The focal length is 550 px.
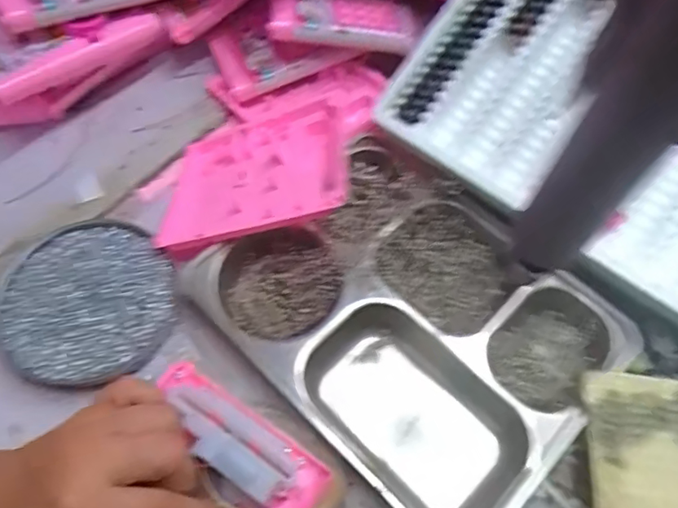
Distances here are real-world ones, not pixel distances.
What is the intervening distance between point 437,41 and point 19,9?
13.47 inches

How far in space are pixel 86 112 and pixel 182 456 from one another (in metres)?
0.386

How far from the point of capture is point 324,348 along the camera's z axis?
0.409m

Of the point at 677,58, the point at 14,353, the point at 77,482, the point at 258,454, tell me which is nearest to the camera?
the point at 677,58

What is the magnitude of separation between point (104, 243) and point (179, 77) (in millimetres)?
208

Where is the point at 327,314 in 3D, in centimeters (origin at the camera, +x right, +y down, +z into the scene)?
(-0.8, 4.6, 41.6)

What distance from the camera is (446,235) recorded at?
0.453 m

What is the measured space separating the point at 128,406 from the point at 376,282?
0.200m

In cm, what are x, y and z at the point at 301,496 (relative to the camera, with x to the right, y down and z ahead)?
(-2.3, 15.2, 34.4)

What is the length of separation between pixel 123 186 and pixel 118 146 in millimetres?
43

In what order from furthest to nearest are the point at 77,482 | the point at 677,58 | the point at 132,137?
the point at 132,137
the point at 77,482
the point at 677,58

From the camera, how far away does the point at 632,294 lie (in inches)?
15.55

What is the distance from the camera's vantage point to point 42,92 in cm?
48.7

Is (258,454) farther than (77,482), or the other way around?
(258,454)

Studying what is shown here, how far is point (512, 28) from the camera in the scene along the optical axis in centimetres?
45.6

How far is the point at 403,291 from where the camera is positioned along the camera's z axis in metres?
0.430

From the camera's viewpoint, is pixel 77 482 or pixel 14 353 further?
pixel 14 353

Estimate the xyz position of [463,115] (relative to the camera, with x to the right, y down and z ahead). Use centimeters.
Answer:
(10.4, -11.6, 45.9)

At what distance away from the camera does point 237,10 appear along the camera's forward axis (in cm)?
52.4

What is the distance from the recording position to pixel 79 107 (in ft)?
1.745

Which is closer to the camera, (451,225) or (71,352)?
(71,352)

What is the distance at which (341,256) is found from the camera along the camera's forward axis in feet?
1.413

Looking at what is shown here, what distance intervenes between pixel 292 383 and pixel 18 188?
12.81 inches
